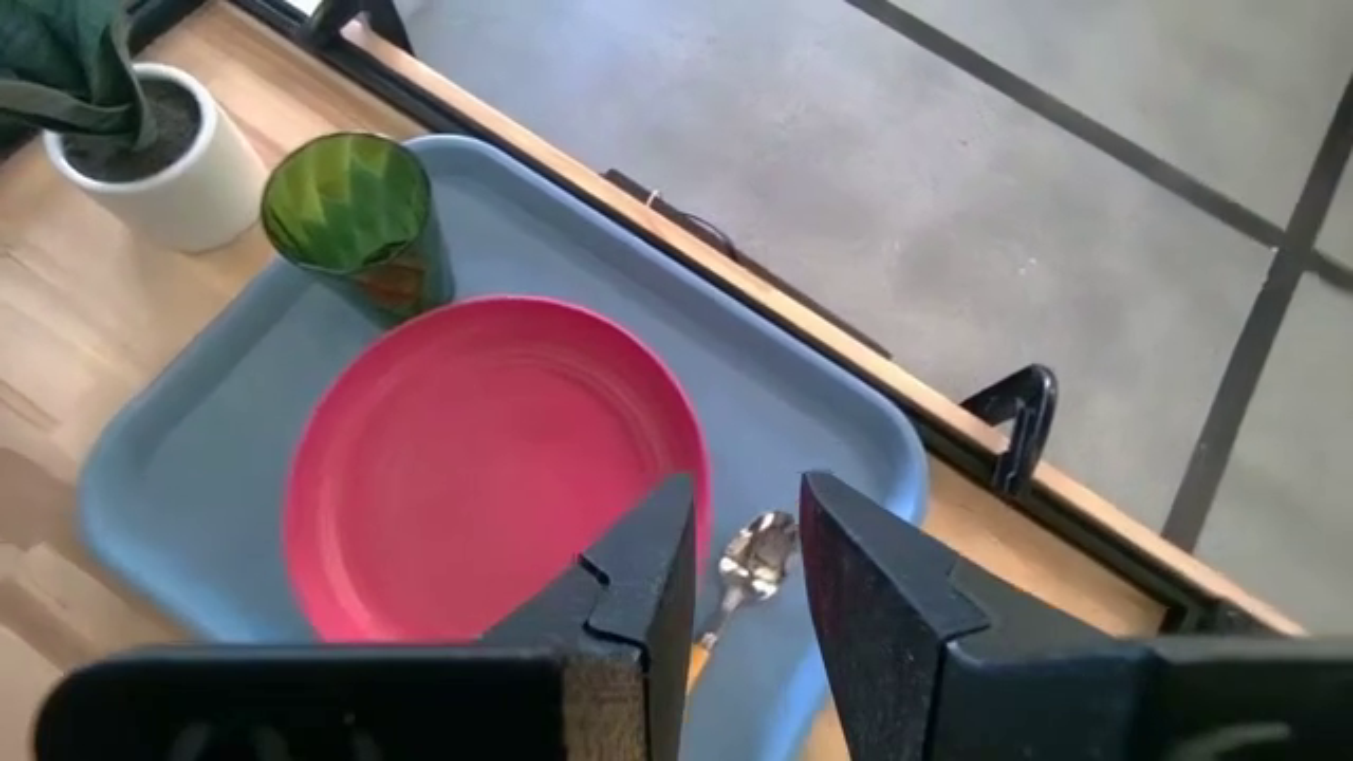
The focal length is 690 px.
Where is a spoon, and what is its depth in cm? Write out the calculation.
Location: (753, 563)
Endpoints: (692, 687), (780, 511)
Span in pixels = √((780 - 692)² + (687 - 511)²) = 197 px
Real span ≈ 12.1 cm
Distance = focal length × real span / span in pixels = 690 × 12.1 / 197 = 42.4 cm
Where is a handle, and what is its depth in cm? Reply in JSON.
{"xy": [1017, 400], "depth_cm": 48.1}
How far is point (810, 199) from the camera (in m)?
1.527
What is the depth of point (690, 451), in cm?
43.4
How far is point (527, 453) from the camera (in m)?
0.447
